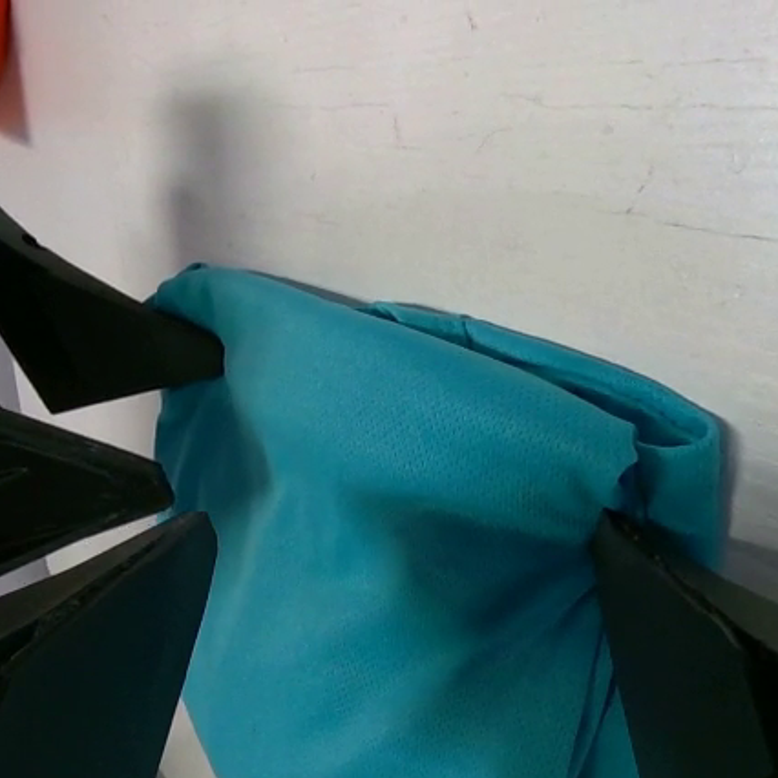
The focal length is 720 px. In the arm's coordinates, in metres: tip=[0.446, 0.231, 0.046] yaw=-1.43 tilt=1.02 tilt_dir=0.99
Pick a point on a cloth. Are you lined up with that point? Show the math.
Cloth: at (404, 473)
Where the gripper would land if lowered vertically: (458, 512)
Gap right in the image ~ -0.015 m
Gap up in the image ~ 0.006 m
Image right, in the arm's axes = (cos(yaw), sin(yaw)) = (cos(-1.43), sin(-1.43)) = (0.140, -0.990)
Image up, in the arm's axes = (-sin(yaw), cos(yaw)) = (0.990, 0.140)
Move = gap right * image right + gap up * image up = -0.015 * (0.140, -0.990) + 0.006 * (0.990, 0.140) = (0.004, 0.016) m
Target = tip + move = (0.446, 0.231) + (0.004, 0.016) = (0.450, 0.247) m
Distance to move = sqrt(0.004**2 + 0.016**2) = 0.016 m
Lined up (within 0.02 m)? 0.016 < 0.02, so yes
